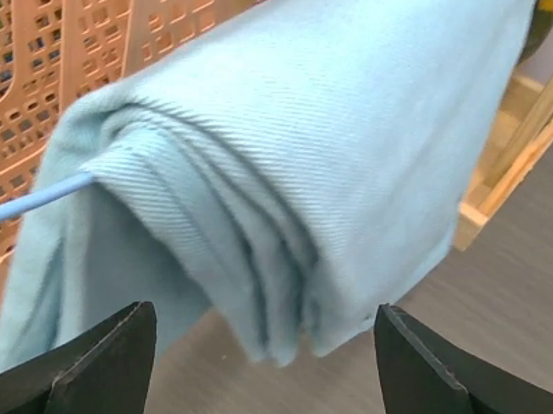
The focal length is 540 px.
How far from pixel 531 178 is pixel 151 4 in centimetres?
48.6

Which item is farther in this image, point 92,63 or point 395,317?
point 92,63

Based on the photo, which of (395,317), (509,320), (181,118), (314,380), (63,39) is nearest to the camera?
(395,317)

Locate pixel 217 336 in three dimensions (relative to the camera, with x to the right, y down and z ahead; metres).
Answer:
(-0.056, 0.124, 0.505)

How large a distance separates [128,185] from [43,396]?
0.09m

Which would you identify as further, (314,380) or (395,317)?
(314,380)

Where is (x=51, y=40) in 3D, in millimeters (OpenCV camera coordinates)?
(-221, -162, 538)

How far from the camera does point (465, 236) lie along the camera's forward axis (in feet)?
1.85

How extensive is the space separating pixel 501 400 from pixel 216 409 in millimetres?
421

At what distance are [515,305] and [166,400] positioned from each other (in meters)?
0.36

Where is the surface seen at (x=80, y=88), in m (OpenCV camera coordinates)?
(-0.179, -0.107, 0.497)

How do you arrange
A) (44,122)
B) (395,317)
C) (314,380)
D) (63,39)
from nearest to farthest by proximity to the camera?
(395,317) < (63,39) < (314,380) < (44,122)

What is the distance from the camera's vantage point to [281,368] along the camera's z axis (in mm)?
491

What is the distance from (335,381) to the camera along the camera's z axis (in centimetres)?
48.8

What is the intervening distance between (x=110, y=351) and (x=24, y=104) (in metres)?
0.53

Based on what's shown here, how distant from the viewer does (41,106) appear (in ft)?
1.92

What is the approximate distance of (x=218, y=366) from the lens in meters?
0.49

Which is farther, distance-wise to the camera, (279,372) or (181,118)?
(279,372)

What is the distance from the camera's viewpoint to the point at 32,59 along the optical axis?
53.3 cm

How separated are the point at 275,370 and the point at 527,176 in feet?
1.29

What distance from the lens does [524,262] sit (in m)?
0.58

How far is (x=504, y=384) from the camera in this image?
0.295ft

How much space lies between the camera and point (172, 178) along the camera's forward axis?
0.539ft
